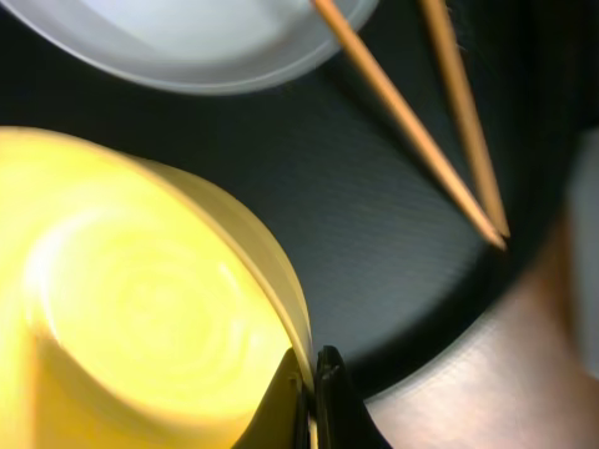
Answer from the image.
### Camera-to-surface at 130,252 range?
5.3 in

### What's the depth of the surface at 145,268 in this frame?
5.3 in

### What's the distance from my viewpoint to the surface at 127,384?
5.5 in

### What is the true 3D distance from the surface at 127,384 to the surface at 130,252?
1.8 in

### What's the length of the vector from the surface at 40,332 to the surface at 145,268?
1.7 in

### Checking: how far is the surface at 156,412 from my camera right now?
5.5 in

